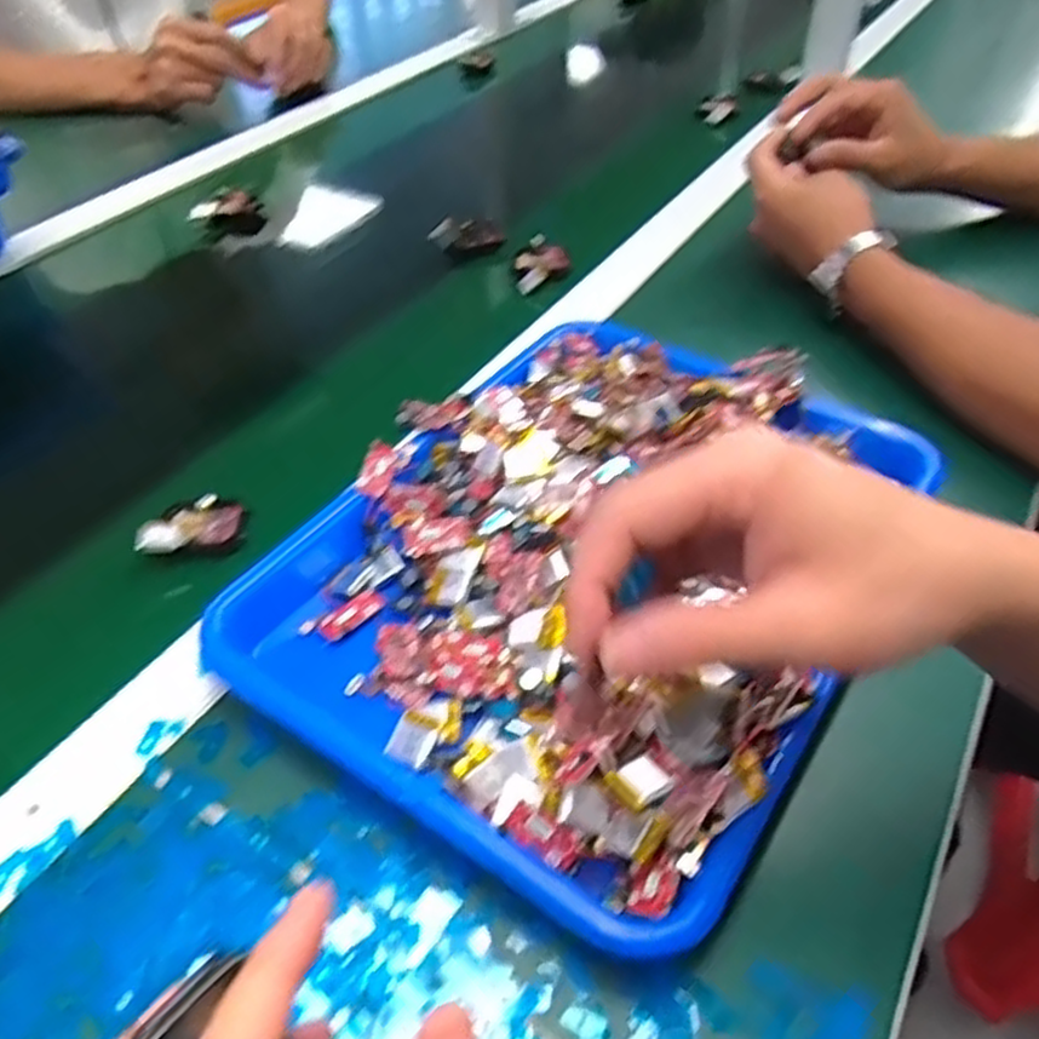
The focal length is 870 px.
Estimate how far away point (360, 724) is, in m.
0.404
